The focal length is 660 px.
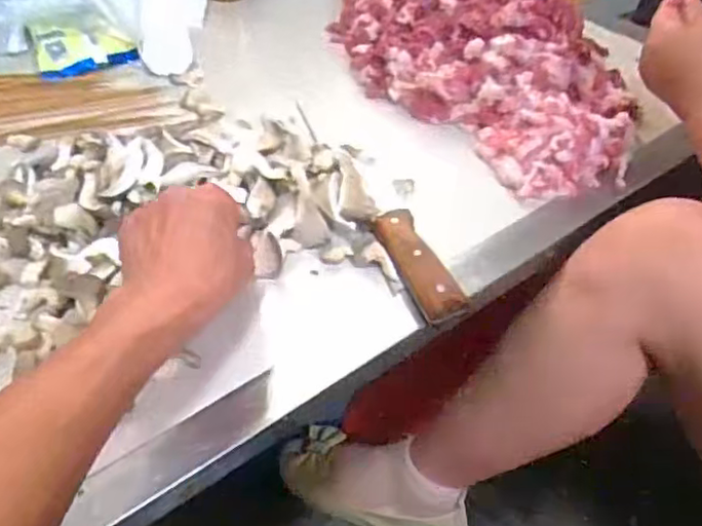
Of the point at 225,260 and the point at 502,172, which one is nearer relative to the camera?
the point at 225,260

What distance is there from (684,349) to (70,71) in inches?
26.46

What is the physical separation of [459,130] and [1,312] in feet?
1.397

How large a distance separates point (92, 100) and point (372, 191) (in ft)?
1.098

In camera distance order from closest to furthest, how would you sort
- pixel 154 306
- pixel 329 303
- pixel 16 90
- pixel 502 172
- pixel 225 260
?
1. pixel 154 306
2. pixel 225 260
3. pixel 329 303
4. pixel 502 172
5. pixel 16 90

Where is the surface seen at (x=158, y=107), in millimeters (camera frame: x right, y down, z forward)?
(-197, -158, 681)

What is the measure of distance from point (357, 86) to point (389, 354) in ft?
1.169

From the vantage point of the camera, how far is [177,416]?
425 mm

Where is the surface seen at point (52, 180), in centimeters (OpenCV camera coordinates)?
(-24.7, -6.8, 54.7)

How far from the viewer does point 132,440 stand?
0.409 m

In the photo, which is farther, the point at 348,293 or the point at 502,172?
the point at 502,172

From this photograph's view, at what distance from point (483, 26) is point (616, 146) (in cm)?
17.8

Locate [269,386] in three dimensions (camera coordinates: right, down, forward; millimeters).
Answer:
(-56, 85, 447)

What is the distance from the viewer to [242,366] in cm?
45.6

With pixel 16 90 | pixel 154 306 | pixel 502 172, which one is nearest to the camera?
pixel 154 306

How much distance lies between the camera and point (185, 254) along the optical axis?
1.296 ft

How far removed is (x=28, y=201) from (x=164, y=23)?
291 mm

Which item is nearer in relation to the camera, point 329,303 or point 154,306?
point 154,306

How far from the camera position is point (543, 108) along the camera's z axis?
1.988 ft

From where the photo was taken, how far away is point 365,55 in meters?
0.691

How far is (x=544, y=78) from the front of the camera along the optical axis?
24.81 inches

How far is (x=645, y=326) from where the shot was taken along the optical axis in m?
0.489

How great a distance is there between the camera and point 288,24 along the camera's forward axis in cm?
84.4
